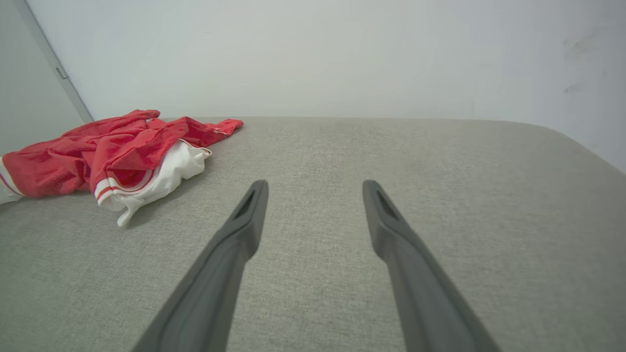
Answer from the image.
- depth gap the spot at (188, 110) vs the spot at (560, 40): 0.261 metres
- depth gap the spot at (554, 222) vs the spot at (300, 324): 0.051 metres
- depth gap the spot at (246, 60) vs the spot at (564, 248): 0.409 metres
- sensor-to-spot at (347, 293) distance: 0.183 metres
